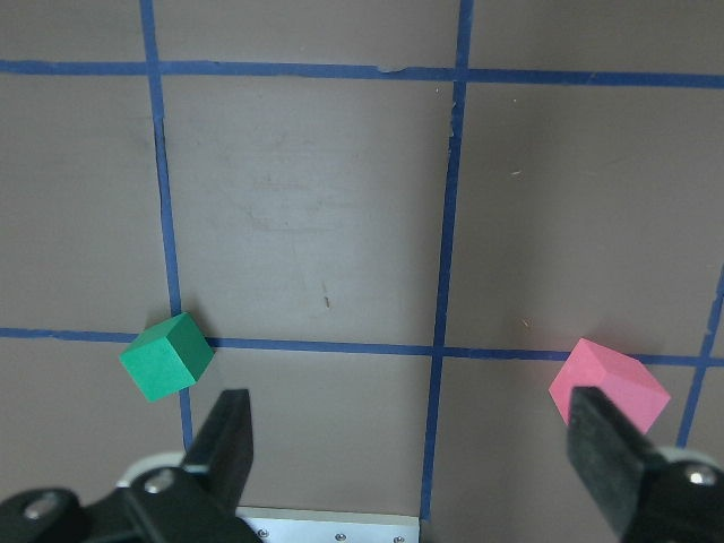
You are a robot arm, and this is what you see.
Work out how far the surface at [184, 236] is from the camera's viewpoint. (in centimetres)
46.1
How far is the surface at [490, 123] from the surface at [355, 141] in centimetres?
10.8
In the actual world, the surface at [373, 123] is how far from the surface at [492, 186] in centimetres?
10.9
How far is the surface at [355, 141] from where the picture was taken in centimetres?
42.8
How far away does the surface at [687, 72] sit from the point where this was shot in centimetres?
40.1
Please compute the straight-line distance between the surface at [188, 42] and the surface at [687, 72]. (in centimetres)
38.3
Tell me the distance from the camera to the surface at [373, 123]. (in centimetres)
42.3
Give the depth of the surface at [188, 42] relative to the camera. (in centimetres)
40.8
